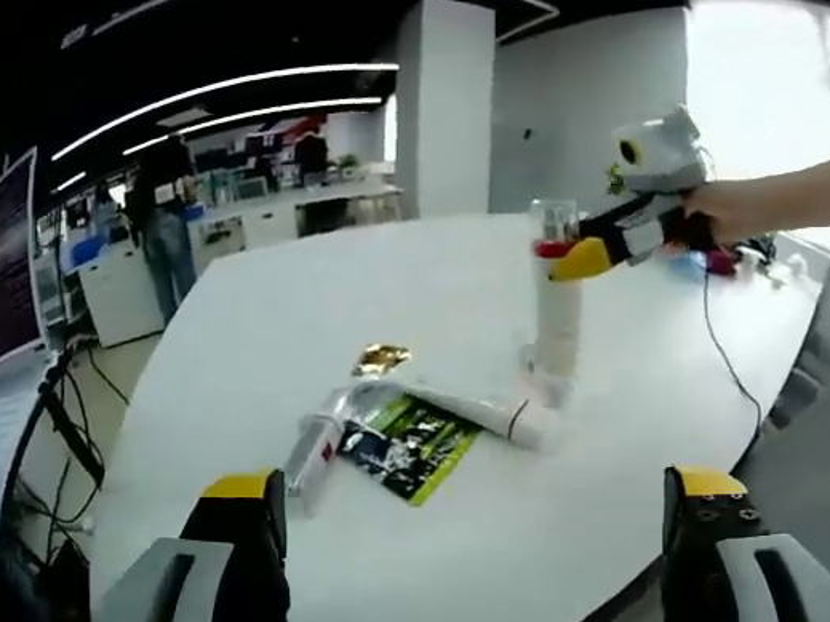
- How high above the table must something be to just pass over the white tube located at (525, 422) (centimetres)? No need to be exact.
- Around 3 cm
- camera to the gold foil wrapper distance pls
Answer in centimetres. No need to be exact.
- Around 42 cm
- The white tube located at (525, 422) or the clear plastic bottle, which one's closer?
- The clear plastic bottle
